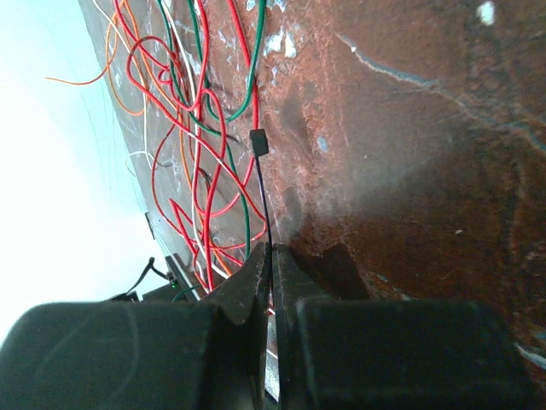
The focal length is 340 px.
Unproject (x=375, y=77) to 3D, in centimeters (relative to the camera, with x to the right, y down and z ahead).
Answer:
(2.2, -2.9, 7.4)

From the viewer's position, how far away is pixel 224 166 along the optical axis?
16.3 cm

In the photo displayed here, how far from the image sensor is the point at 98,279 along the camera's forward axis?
777 mm

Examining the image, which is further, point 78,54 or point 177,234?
point 78,54

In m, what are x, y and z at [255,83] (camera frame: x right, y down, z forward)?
(-0.007, -0.045, 0.122)

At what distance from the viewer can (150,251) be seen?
2.698 feet

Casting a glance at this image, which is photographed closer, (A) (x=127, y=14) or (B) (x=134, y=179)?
(A) (x=127, y=14)

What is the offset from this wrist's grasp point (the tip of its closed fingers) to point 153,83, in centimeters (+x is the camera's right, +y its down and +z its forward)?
(-9.3, -11.8, 12.0)

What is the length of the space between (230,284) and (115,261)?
78.9 cm

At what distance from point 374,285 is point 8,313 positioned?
2.847 feet

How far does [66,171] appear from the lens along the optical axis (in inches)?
26.61

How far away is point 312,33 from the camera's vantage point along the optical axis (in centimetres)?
8.7

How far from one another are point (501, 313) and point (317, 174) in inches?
2.39

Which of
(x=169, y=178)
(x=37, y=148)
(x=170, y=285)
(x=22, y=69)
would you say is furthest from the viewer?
(x=37, y=148)

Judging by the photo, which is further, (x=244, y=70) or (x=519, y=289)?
(x=244, y=70)

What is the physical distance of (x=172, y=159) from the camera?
30.1 cm

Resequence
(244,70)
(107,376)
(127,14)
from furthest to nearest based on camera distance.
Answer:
(127,14)
(244,70)
(107,376)

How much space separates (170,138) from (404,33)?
0.817 feet

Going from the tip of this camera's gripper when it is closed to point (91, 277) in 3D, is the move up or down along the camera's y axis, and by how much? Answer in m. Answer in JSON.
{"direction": "down", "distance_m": 0.142}

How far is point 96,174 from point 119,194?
63 mm

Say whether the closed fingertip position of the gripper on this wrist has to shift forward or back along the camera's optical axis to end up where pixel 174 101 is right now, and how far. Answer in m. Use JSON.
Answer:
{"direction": "forward", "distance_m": 0.067}

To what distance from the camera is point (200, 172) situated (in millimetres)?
232

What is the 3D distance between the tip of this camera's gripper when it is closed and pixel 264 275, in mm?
47

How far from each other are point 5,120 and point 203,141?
2.050 ft

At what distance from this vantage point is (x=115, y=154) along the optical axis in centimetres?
71.2

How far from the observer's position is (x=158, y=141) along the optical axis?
0.34 metres

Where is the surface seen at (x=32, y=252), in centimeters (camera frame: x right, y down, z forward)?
(-50.5, 9.3, 69.0)
